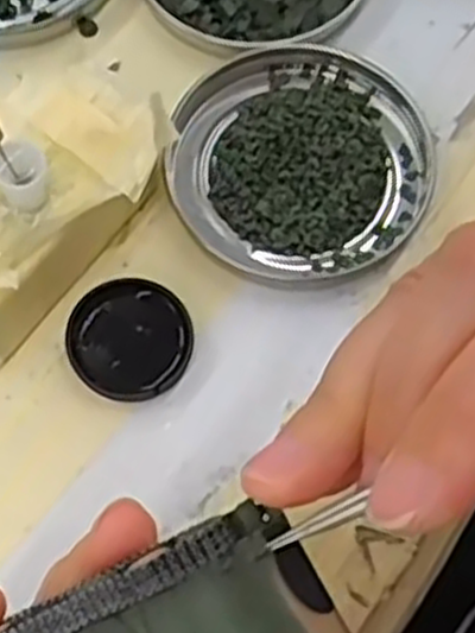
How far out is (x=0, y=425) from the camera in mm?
265

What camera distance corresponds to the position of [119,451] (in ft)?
0.862

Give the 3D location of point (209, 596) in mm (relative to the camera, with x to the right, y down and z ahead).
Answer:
(-5, 50, 164)

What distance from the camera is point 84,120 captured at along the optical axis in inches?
10.36

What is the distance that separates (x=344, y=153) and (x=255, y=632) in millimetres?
167

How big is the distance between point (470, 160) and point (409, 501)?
0.586ft

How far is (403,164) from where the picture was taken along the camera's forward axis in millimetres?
303

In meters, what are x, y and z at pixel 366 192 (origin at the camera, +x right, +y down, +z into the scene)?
(0.038, -0.037, 0.289)

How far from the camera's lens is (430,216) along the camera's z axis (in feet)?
0.966

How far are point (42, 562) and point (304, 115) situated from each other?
15.4 cm

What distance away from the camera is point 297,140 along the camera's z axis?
293 mm

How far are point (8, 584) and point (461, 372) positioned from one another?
0.497ft

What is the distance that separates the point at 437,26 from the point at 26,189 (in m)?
0.155

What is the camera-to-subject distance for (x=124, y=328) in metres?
0.276

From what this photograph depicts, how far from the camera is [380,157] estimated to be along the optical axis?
296mm

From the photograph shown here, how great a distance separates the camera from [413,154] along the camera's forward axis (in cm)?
30.1

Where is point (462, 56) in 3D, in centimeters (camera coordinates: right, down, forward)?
(7.2, -8.4, 31.8)
